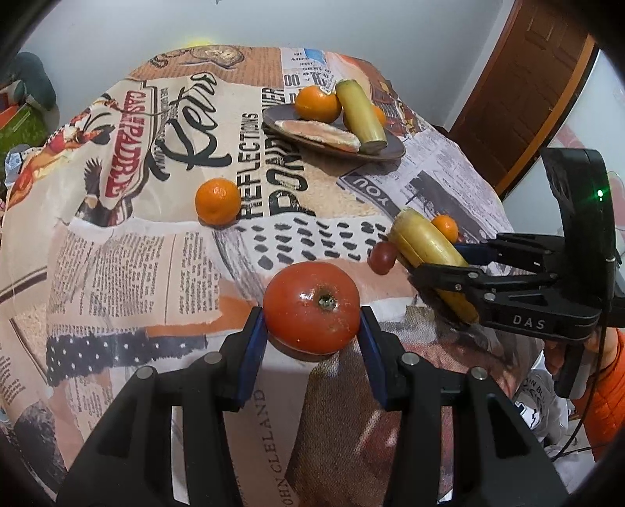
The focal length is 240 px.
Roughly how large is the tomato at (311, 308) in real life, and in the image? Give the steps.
Physical size ≈ 4.5 cm
Endpoints: (263, 308), (359, 308)
Size in pixels = 359 − 263 = 96 px
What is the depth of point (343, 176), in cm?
24.8
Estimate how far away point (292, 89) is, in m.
0.381
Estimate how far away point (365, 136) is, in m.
0.250
